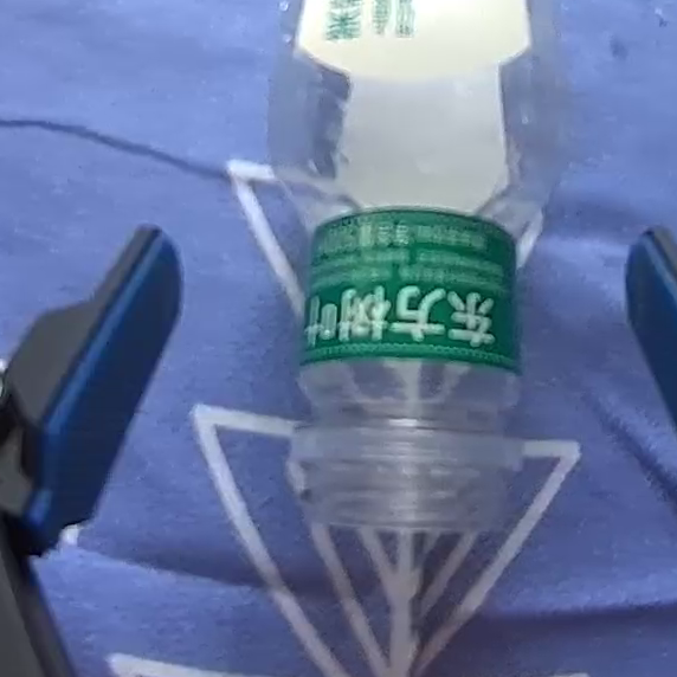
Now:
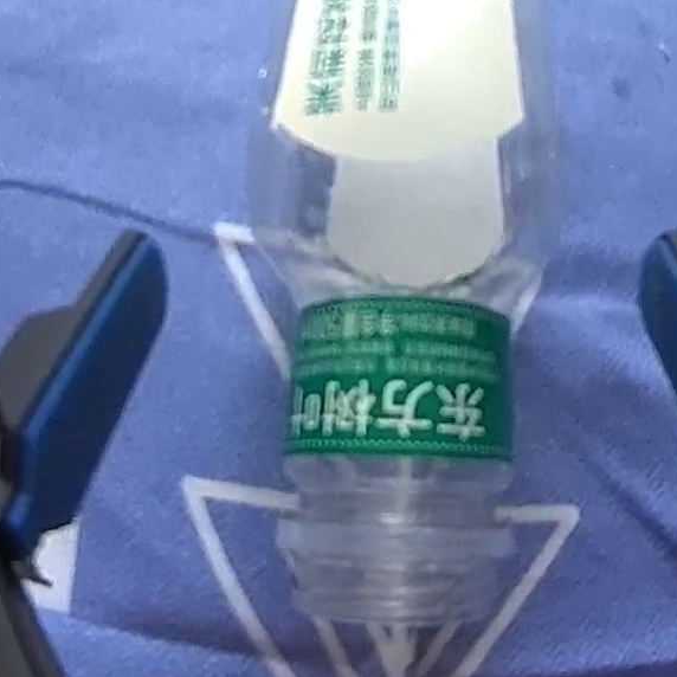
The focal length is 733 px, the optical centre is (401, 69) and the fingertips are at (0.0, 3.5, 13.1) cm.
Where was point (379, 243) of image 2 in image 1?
[395, 161]
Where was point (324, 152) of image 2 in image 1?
[343, 72]
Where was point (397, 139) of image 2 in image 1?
[412, 60]
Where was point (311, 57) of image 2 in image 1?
out of view
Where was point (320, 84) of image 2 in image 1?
[340, 13]
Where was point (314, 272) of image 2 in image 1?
[327, 209]
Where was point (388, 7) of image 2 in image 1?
out of view
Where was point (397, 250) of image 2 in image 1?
[411, 167]
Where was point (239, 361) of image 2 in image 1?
[254, 294]
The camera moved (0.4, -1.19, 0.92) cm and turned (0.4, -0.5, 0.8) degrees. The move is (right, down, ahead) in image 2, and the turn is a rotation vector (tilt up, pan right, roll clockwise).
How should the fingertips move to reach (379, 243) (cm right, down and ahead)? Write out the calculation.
In image 1: (395, 161)
Lens distortion: small
With the camera's turn undone = (395, 161) rotated by (-0.4, 0.5, -0.8) degrees = (403, 166)
Shift in y = 166 − 243 = -77 px
Pixels from centre = 166 − 69 = 97 px
Depth = (focal length × move down − pixels from centre × move ahead) / shift = (733 × (-1.19) − 97 × 0.92) / (-77) = (-872.27 − 89.24) / (-77) = -961.51 / (-77) = 12.5 cm
Right of the camera = (x − centre x) × depth / focal length = (379 − 401) × 12.5 / 733 = -0.4 cm
Down from the camera = (y − centre y) × depth / focal length = (243 − 69) × 12.5 / 733 = 3.0 cm
Offset = (right, down, depth) − fingertips = (-0.4, 3.0, 12.5) − (0.0, 3.5, 13.1) = (-0.4, -0.5, -0.6) cm
Between the fingers? yes
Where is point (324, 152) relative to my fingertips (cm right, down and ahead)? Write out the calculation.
In image 1: (343, 72)
Lens distortion: small
With the camera's turn undone = (343, 72) rotated by (-0.4, 0.5, -0.8) degrees = (350, 78)
Shift in y = 78 − 152 = -74 px
Pixels from centre = 78 − 69 = 9 px
Depth = (focal length × move down − pixels from centre × move ahead) / shift = (733 × (-1.19) − 9 × 0.92) / (-74) = (-872.27 − 8.28) / (-74) = -880.55 / (-74) = 11.9 cm
Right of the camera = (x − centre x) × depth / focal length = (324 − 401) × 11.9 / 733 = -1.3 cm
Down from the camera = (y − centre y) × depth / focal length = (152 − 69) × 11.9 / 733 = 1.3 cm
Offset = (right, down, depth) − fingertips = (-1.3, 1.3, 11.9) − (0.0, 3.5, 13.1) = (-1.3, -2.2, -1.2) cm
Between the fingers? no
